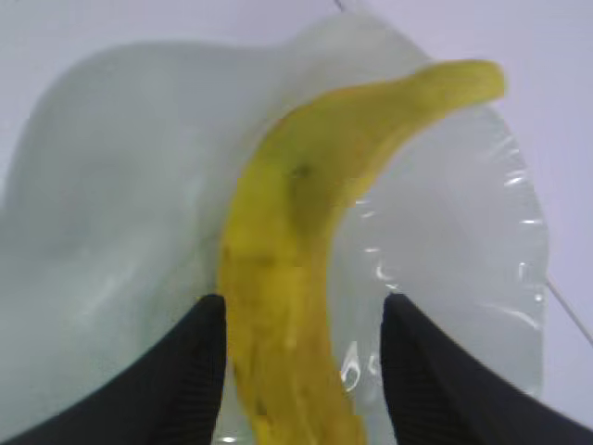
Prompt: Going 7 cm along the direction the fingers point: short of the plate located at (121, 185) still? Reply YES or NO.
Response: NO

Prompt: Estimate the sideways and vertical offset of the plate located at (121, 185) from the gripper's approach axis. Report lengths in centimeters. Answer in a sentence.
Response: The in-plane displacement from the gripper axis to the plate located at (121, 185) amounts to 6.5 cm left and 2.2 cm up.

